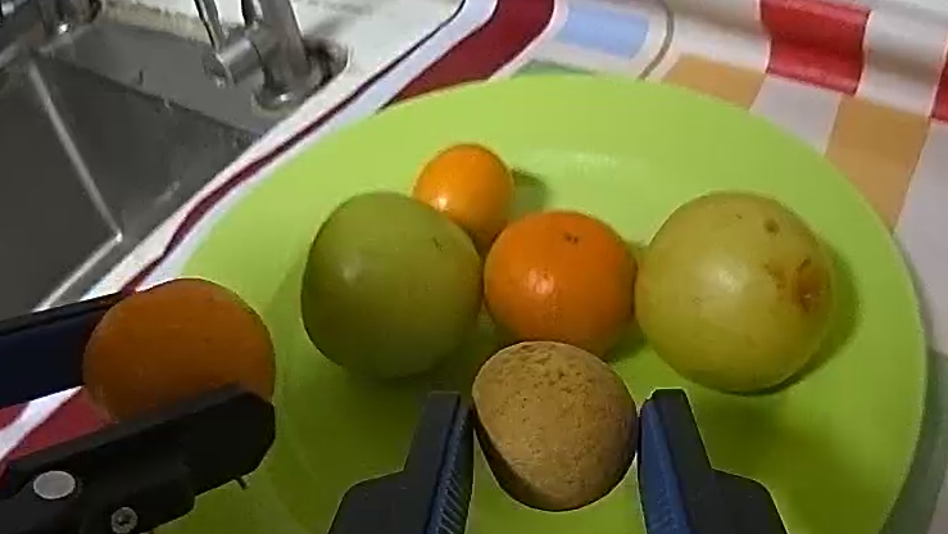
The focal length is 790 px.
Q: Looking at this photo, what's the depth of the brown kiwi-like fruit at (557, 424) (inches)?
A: 4.6
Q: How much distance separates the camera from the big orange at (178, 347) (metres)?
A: 0.138
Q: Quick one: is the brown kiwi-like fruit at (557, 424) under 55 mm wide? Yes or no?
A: yes
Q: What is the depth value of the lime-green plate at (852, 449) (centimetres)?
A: 17.1
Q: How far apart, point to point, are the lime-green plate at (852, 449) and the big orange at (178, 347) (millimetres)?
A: 149
